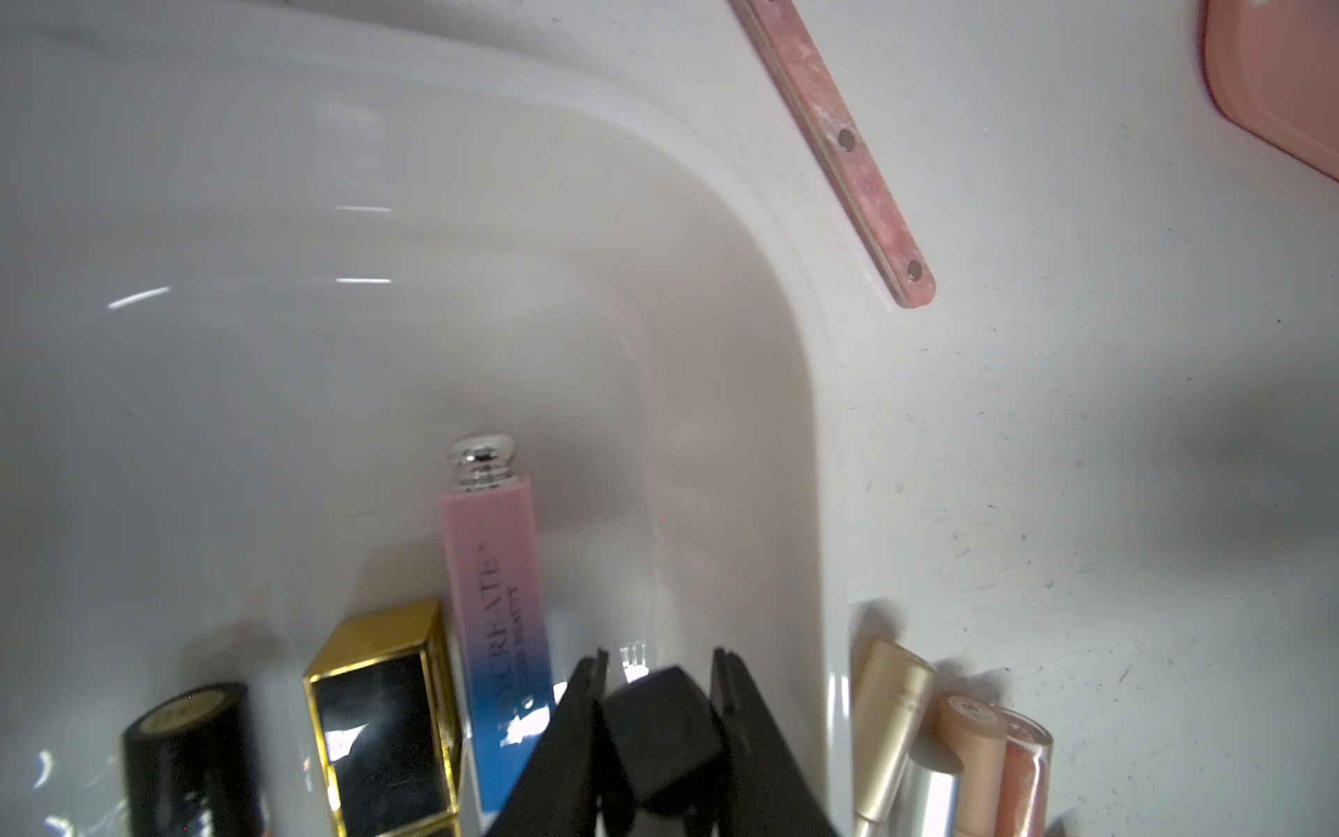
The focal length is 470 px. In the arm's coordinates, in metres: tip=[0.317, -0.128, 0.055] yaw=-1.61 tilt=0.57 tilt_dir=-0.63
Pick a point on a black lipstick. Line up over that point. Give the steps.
Black lipstick: pixel (664, 731)
Going straight down, the gripper lands at: (661, 674)
Offset right in the image ≈ -0.007 m
Offset up in the image ≈ 0.005 m, after correcting for the viewing angle (in raw pixels, the point is below the landing spot)
Image right, in the arm's axes = (cos(yaw), sin(yaw)) = (cos(-1.61), sin(-1.61)) = (-0.039, -0.999)
Image up, in the arm's axes = (-sin(yaw), cos(yaw)) = (0.999, -0.039)
Move = offset right * image right + offset up * image up = -0.007 * (-0.039, -0.999) + 0.005 * (0.999, -0.039) = (0.005, 0.007) m
Goal = tip + move = (0.317, -0.128) + (0.005, 0.007) = (0.322, -0.121) m
Length of the move = sqrt(0.005^2 + 0.007^2) = 0.009 m
Lined up before the move (within 0.02 m)? 0.009 < 0.02, so yes
